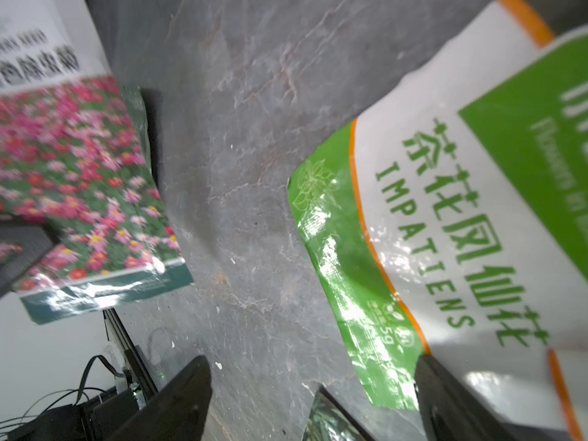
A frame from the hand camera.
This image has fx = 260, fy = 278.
Lateral offset, tool tip to the flower-field packet near 51,159 in centimeters? Use signs: + is right.
-15.2
From the hand camera, give the flower-field packet near 51,159's vertical offset from the gripper centerline. Give it in centimeters. Use signs: + is up.
5.2
What distance along the pointing axis separates the jaws from the flower-field packet near 51,159 in centimeters?
8.1
